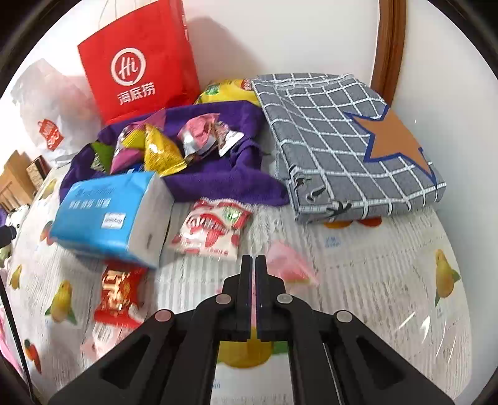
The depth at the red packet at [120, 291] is 129 millimetres.
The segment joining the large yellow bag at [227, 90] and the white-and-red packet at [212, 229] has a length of 301 millimetres.
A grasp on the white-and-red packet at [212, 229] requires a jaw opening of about 56 millimetres.
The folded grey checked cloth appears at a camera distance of 250 millimetres.
